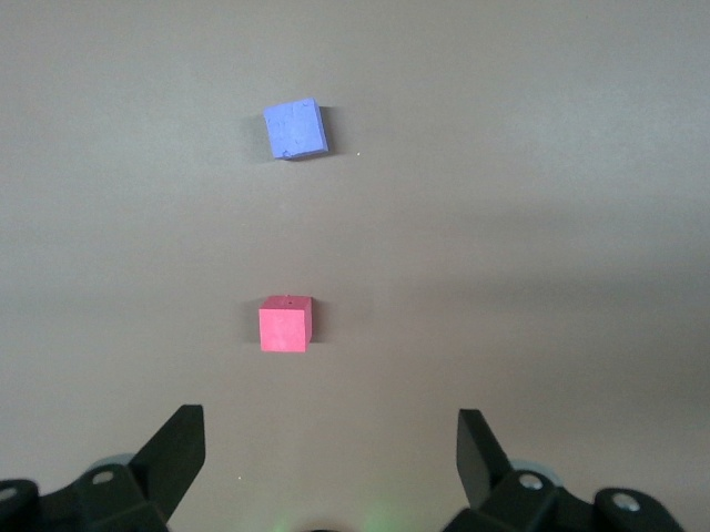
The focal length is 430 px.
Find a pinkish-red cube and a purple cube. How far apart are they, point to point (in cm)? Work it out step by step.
Pinkish-red cube: pixel (285, 325), depth ≈ 56.0 cm
Purple cube: pixel (295, 129), depth ≈ 50.5 cm
Difference across the image ≈ 23.9 cm
Depth difference = 56.0 − 50.5 = 5.5 cm
Straight-line distance = √(difference across the image² + depth difference²) = √(23.9² + 5.5²) = 24.5 cm
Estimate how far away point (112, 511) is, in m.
0.094
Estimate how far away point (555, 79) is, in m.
0.536
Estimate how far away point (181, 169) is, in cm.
57.6
